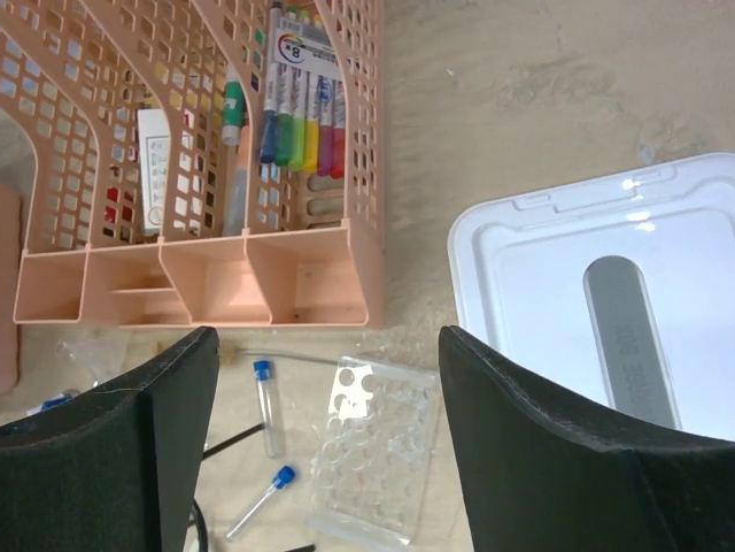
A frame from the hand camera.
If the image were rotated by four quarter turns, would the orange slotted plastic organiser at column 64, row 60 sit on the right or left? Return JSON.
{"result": "left"}
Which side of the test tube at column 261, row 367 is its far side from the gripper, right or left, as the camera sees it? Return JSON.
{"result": "left"}
